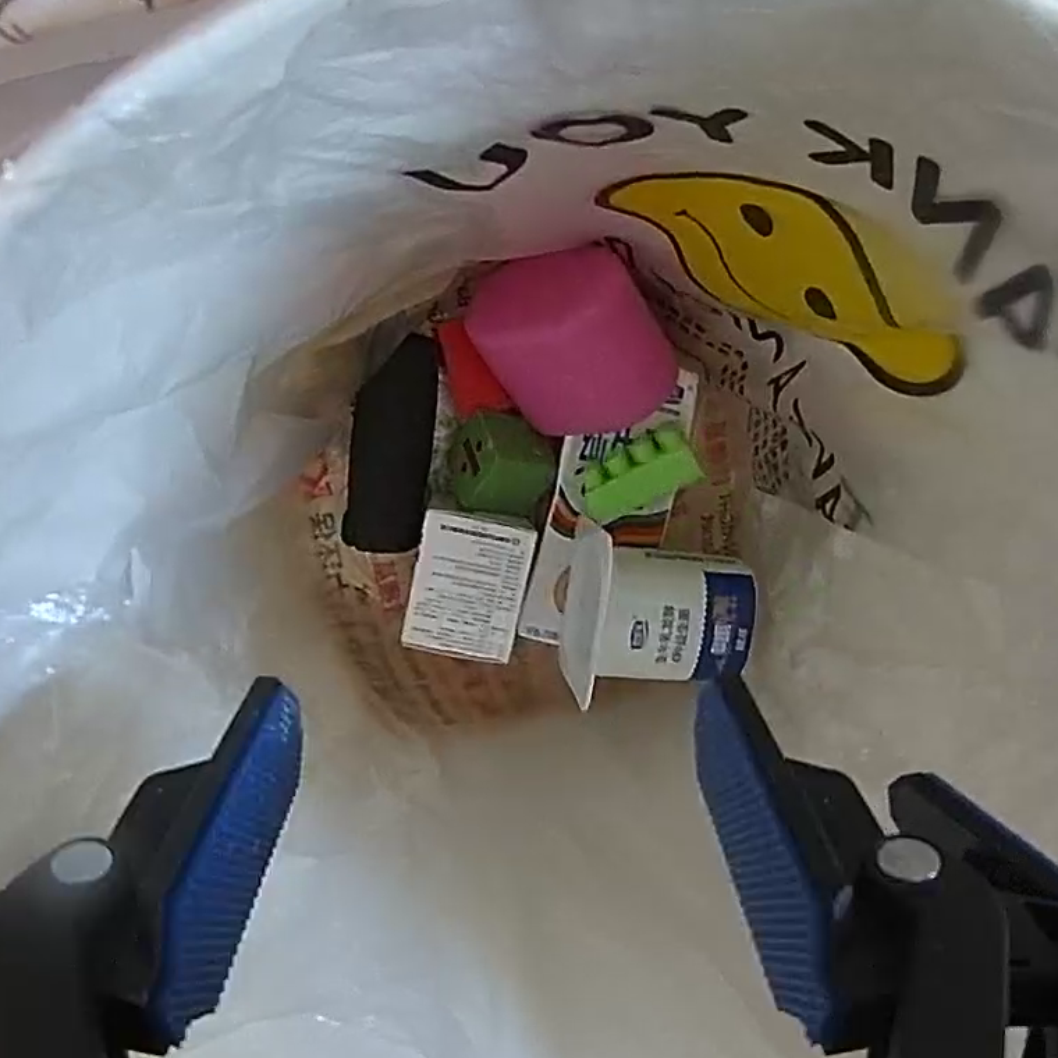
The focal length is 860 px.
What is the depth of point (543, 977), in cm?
20.3
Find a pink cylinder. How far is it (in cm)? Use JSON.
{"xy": [567, 341], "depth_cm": 27.0}
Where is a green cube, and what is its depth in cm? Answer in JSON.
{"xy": [497, 460], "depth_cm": 30.4}
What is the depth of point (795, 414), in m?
0.257
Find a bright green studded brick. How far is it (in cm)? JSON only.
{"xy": [643, 474], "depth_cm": 29.4}
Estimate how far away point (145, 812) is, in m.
0.084
